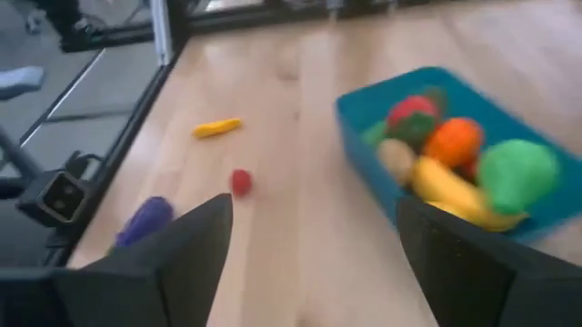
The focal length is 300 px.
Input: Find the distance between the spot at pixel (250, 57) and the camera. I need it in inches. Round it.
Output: 21 in
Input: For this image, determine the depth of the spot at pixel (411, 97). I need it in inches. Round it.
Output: 11 in
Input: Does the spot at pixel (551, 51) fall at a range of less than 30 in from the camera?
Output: yes
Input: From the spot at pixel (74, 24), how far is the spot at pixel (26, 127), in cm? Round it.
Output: 221 cm
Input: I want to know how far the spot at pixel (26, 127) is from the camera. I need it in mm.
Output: 2246 mm
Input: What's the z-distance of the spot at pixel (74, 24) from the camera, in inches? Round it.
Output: 26 in
